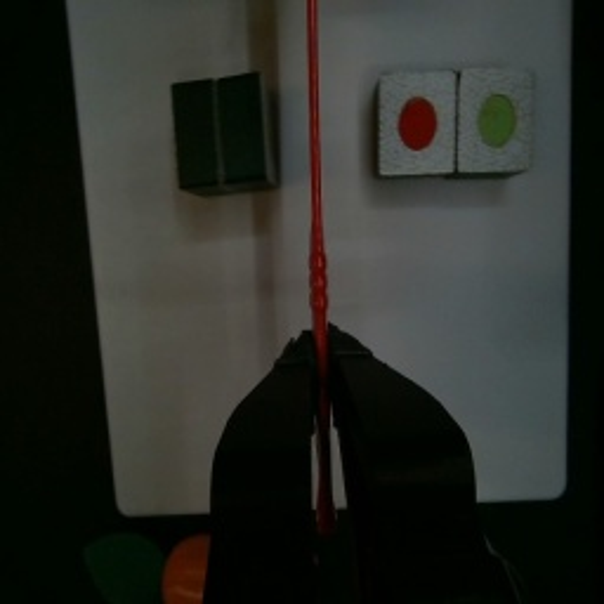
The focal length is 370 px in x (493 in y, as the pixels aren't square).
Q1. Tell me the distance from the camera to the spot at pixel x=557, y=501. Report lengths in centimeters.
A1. 21.6 cm.

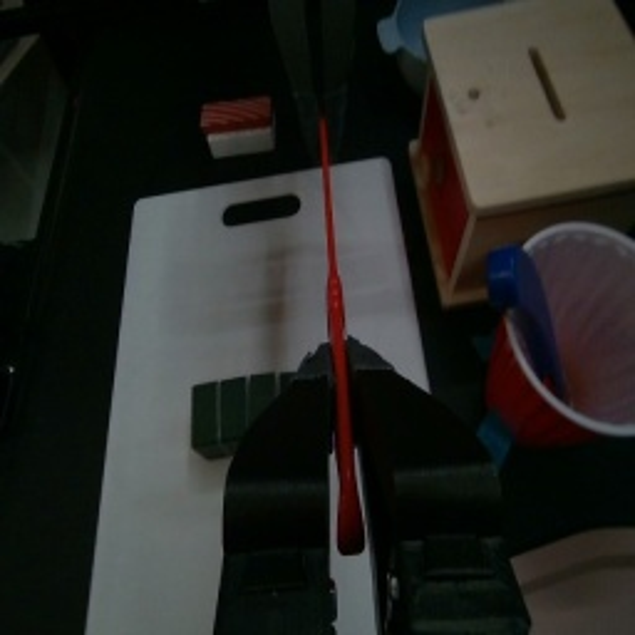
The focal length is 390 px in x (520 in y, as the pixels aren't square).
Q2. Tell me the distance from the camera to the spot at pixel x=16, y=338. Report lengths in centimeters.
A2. 35.1 cm.

